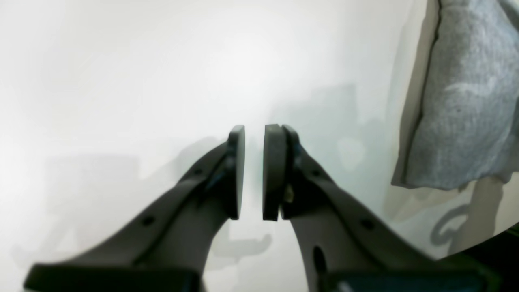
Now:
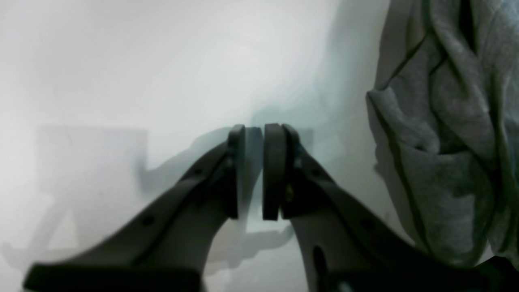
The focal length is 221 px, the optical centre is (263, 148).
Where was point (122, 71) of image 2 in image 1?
[106, 66]
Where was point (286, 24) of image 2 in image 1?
[250, 26]
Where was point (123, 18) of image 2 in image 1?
[107, 21]
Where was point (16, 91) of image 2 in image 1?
[11, 84]
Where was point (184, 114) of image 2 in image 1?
[161, 104]
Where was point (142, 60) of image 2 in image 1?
[123, 57]
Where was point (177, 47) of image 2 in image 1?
[154, 45]
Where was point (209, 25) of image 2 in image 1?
[182, 27]
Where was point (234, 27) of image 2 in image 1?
[205, 29]
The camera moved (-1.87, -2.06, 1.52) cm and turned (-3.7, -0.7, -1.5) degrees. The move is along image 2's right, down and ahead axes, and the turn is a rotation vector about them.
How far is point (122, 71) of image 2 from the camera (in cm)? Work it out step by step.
Match in image 1: (106, 66)
Lens distortion: small
Without the rotation = (106, 66) rotated by (3.7, 0.7, 1.5) degrees = (108, 46)
Shift in y = 46 − 71 = -25 px
Pixels from centre = 46 − 148 = -102 px
Depth = (focal length × move down − pixels from centre × move ahead) ÷ shift = (221 × (-2.06) − (-102) × 1.52) ÷ (-25) = (-455.26 − (-155.04)) ÷ (-25) = -300.22 ÷ (-25) = 12.0 cm
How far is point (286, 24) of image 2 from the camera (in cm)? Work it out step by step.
Match in image 1: (250, 26)
Lens distortion: small
Without the rotation = (250, 26) rotated by (3.7, 0.7, 1.5) degrees = (256, 6)
Shift in x = 256 − 286 = -30 px
Pixels from centre = 256 − 263 = -7 px
Depth = (focal length × move right − pixels from centre × move ahead) ÷ shift = (221 × (-1.87) − (-7) × 1.52) ÷ (-30) = (-413.27 − (-10.64)) ÷ (-30) = -402.63 ÷ (-30) = 13.4 cm
